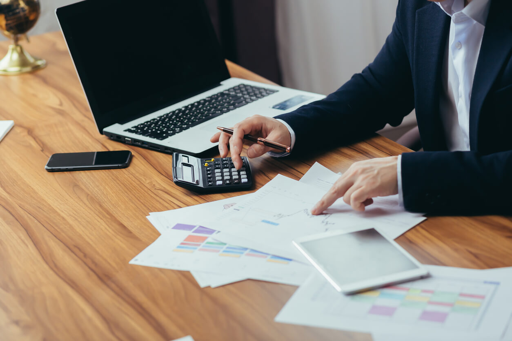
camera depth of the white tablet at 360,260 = 37 in
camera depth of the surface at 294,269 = 37 in
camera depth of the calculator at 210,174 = 45 in
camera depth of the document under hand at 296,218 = 41 in
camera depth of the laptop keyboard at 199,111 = 54 in
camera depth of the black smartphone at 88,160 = 48 in
